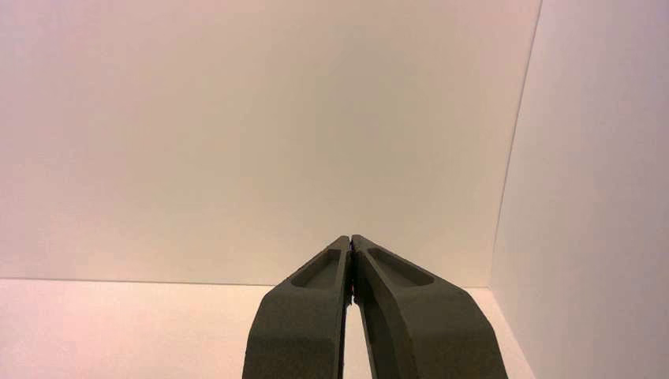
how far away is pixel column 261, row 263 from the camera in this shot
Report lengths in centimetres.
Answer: 66.7cm
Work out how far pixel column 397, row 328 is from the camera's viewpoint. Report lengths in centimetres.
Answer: 7.7cm
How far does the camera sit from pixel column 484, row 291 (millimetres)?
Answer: 653mm
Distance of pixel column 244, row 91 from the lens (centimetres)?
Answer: 54.5cm
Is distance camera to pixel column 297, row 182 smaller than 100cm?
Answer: yes
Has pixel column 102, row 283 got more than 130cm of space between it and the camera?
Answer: no
